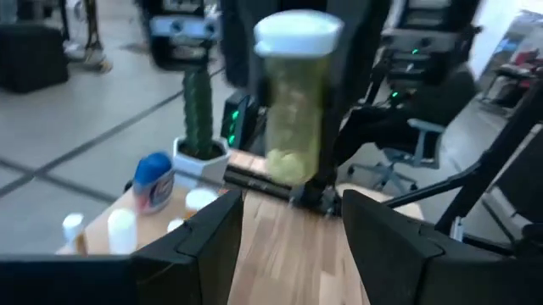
Query: Lateral offset direction of the white cap at (123, 219) relative to the TCP: left or right?
Result: left
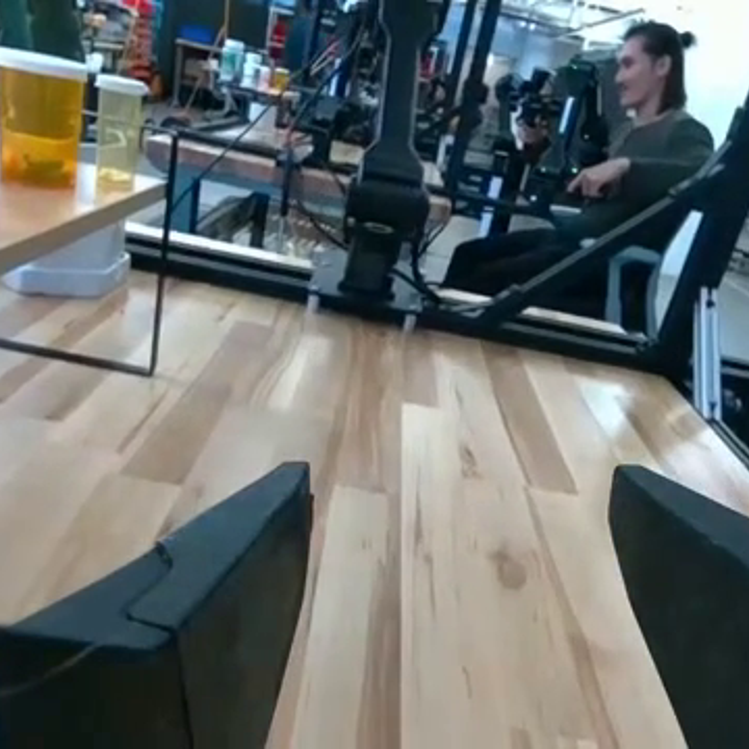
Query: Lateral offset direction of the white cap at (23, 61) relative to the TCP: left or right?
Result: left
